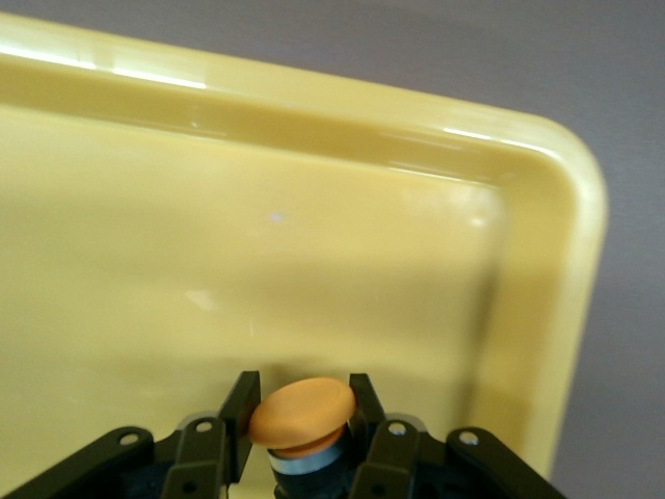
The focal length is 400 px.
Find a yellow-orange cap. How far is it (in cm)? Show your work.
Pixel: (306, 411)
Opposite edges: (249, 432), (352, 394)
Span in pixels = √((352 − 249)² + (432 − 394)²) = 110 px
Actual span ≈ 3.5 cm
Depth = focal length × actual span / span in pixels = 400 × 3.5 / 110 = 12.7 cm
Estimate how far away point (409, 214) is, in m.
0.17
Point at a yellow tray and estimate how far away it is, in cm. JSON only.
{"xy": [215, 215], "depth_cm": 16.2}
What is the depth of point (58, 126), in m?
0.15
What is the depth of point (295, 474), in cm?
12.3
